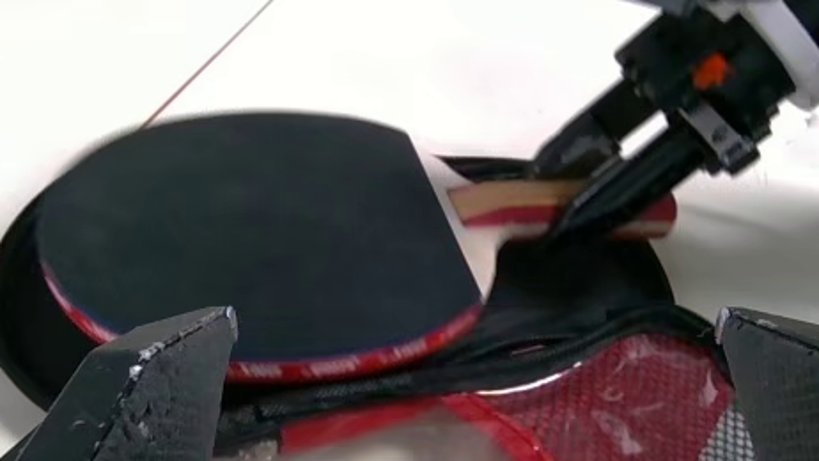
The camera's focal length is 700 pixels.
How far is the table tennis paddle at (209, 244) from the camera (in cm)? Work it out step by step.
Actual span ≈ 16.5 cm
Endpoints: (35, 238), (494, 256)
Apparent span = √((494 − 35)² + (256 − 238)²) = 459 px
Distance = focal length × actual span / apparent span = 700 × 16.5 / 459 = 25.2 cm
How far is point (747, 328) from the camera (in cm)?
8.8
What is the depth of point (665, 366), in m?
0.264
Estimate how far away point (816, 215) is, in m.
0.363
